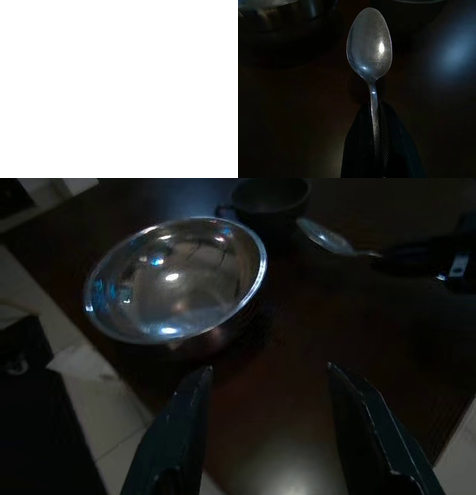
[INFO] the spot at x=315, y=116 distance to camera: 138 millimeters
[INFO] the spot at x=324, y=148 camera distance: 124 millimeters
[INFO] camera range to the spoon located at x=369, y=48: 120 millimeters
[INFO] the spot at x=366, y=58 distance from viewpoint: 119 millimeters
